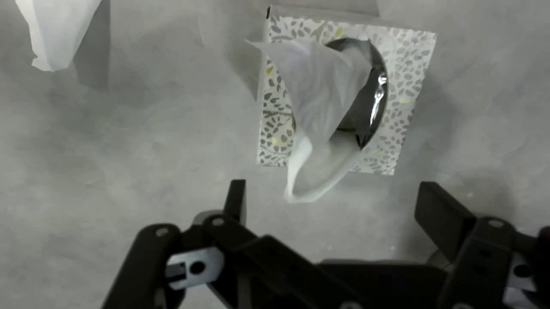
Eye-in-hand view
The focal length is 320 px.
[request] Tell me the distance from the camera to the tissue at 316,85.
[reply] 0.166 m or so.
[request] Give me the direct distance from the tissue at 316,85 to the point at 85,126.
[reply] It's about 0.339 m.
[request] Can you tell how far the box at 406,81 is from the camera?
[reply] Depth: 0.223 m.
